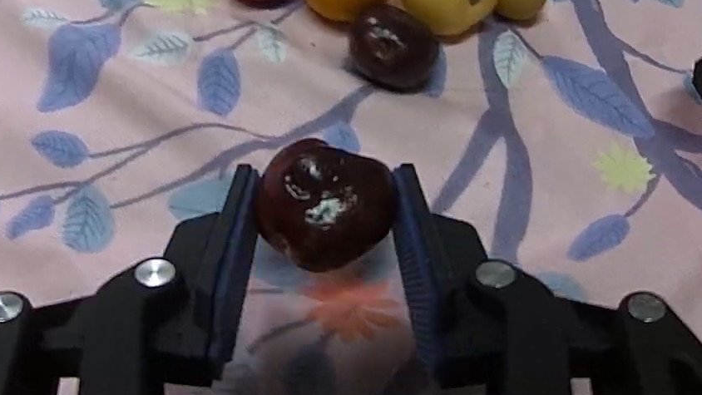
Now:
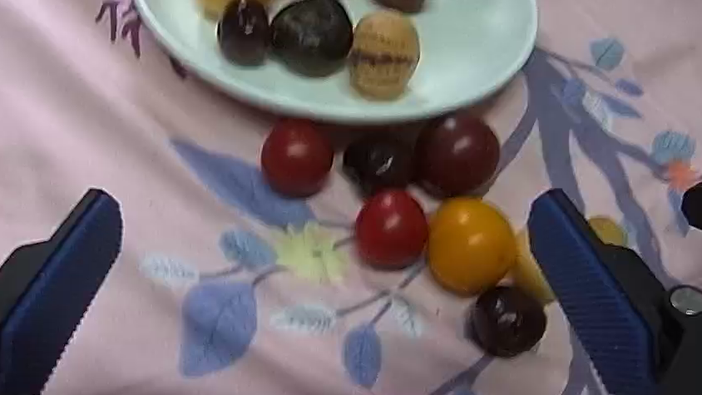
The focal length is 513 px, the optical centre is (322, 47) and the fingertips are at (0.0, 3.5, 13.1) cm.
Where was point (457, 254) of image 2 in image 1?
out of view
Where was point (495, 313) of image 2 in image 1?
[365, 28]
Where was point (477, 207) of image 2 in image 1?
out of view
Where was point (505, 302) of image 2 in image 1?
[378, 18]
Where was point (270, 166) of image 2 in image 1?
out of view
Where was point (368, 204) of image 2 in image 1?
out of view
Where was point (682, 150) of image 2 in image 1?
out of view
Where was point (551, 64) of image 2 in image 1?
out of view
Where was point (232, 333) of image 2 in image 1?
[88, 62]
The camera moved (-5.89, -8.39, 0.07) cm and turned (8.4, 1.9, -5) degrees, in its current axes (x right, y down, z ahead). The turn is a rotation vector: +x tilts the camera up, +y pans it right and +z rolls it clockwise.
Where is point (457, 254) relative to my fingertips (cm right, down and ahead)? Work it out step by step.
Same point in image 1: out of view, so can't triangulate
Depth by eye ≈ 18.6 cm
Right of the camera ≈ 5.4 cm
Down from the camera ≈ 8.2 cm
Offset = (right, down, depth) - fingertips = (5.4, 8.2, 18.6) - (0.0, 3.5, 13.1) = (5.4, 4.7, 5.5) cm
Between the fingers? no
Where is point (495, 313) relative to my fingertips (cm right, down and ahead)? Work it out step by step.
Same point in image 1: (365, 28)
Lens distortion: too large to triangulate
Depth by eye ≈ 17.2 cm
Right of the camera ≈ 6.8 cm
Down from the camera ≈ 10.4 cm
Offset = (right, down, depth) - fingertips = (6.8, 10.4, 17.2) - (0.0, 3.5, 13.1) = (6.8, 6.9, 4.1) cm
Between the fingers? no
